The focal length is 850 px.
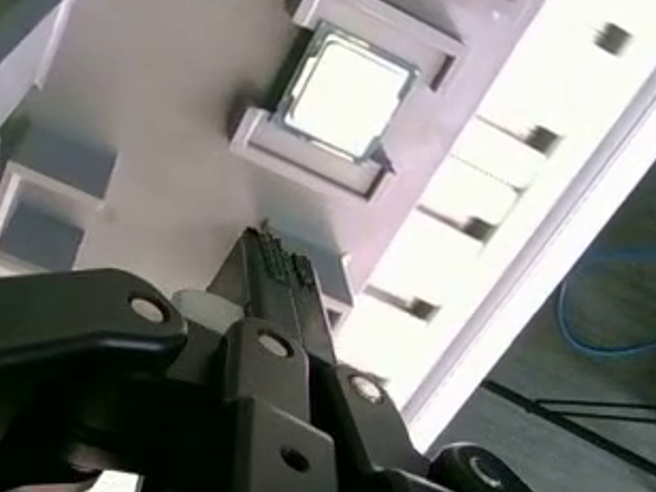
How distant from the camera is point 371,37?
0.946 feet

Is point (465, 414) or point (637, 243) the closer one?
point (637, 243)

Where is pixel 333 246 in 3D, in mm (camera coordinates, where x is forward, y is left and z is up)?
(330, -1, 0)

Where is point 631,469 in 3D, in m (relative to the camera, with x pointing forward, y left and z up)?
(1.550, -0.536, -0.400)

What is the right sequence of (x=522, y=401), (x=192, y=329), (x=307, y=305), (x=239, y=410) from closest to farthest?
(x=239, y=410) → (x=192, y=329) → (x=307, y=305) → (x=522, y=401)

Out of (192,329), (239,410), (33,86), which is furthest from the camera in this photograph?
(33,86)

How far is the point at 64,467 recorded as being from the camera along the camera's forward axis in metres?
0.104

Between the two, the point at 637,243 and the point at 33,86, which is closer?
the point at 33,86

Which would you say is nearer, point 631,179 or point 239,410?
point 239,410

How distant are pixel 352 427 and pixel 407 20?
197 millimetres

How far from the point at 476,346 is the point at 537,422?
1187 millimetres

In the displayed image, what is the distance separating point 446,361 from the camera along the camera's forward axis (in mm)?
369

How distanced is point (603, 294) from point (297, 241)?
1.148 m

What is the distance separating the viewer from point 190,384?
0.110 m

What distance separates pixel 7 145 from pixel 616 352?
129.3 centimetres

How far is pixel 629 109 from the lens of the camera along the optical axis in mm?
328

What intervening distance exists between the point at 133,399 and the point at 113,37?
0.207m

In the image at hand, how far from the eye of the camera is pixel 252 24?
29.1 cm

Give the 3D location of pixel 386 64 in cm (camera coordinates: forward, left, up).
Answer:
(29.0, -1.8, 5.9)

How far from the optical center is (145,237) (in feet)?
1.048

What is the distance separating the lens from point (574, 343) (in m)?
1.418

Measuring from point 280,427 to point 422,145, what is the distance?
231 mm

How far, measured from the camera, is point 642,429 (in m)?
1.466
